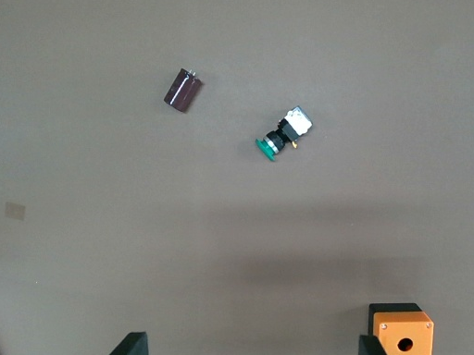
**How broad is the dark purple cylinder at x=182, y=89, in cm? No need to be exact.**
3 cm.

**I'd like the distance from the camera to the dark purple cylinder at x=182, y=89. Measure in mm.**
481 mm.

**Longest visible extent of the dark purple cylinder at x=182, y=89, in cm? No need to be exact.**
5 cm.

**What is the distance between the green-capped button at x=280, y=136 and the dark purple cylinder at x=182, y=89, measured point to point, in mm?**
145 mm.

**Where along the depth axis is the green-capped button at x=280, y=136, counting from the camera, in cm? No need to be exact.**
49 cm.

